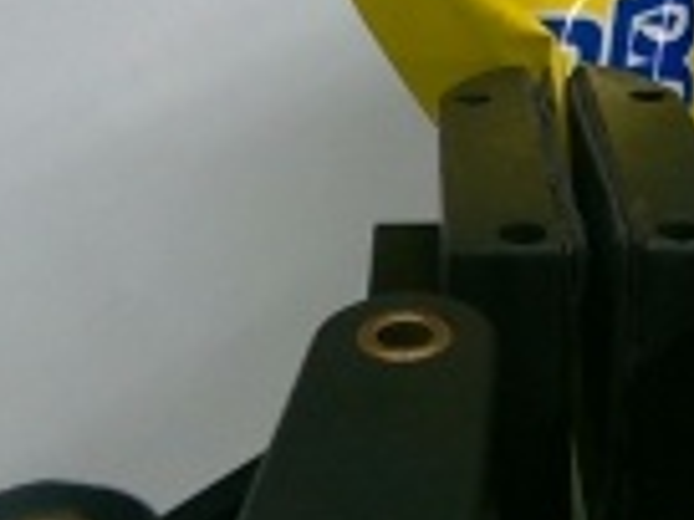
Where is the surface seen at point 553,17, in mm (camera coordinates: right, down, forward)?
(23, -26, 117)

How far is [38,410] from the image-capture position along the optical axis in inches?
8.17

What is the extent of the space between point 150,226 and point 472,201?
148mm

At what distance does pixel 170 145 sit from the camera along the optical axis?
238mm

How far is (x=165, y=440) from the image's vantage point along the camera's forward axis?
0.205 m

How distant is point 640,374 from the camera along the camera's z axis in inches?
3.23

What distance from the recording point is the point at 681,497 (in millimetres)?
85

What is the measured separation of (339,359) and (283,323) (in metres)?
0.143

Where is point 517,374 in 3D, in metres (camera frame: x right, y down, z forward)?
(0.013, 0.009, 0.083)

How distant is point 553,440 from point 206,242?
0.150 meters

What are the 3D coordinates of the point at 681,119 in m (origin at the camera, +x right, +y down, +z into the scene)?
(0.030, -0.013, 0.096)

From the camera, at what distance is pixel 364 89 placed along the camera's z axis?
0.811 ft

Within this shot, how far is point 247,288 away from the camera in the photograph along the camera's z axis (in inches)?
8.70

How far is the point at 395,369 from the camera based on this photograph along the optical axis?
73 mm

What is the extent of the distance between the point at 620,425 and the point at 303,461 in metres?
0.030

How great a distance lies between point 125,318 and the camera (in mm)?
217

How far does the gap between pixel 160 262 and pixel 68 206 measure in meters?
0.023

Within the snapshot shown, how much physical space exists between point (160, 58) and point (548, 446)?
0.606ft
